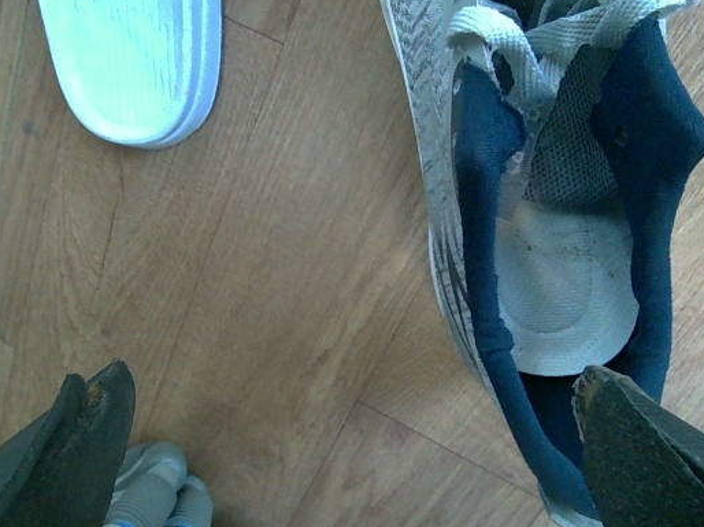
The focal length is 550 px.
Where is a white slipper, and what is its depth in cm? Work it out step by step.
Position in the image: (139, 25)
Edges: (47, 38), (221, 38)
Span in pixels = 221 - 47 = 174 px
Physical span ~ 8.2 cm
Distance = focal length * physical span / span in pixels = 550 * 8.2 / 174 = 25.9 cm
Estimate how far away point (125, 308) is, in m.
0.314
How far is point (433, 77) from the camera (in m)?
0.154
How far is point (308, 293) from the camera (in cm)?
27.6
